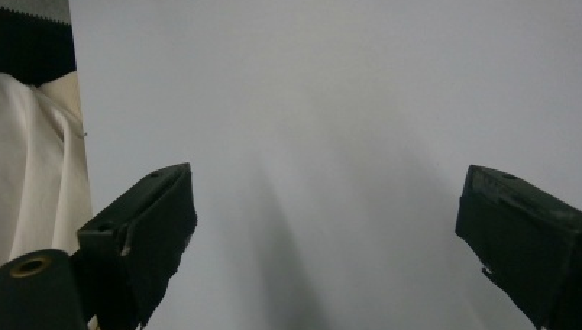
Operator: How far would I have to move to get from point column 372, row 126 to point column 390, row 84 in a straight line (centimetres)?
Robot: 3.8 centimetres
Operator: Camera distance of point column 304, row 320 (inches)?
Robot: 5.8 inches
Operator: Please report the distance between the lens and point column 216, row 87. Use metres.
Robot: 0.219 metres
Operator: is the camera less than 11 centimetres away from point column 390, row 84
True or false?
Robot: False
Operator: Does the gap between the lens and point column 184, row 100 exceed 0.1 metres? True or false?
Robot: True
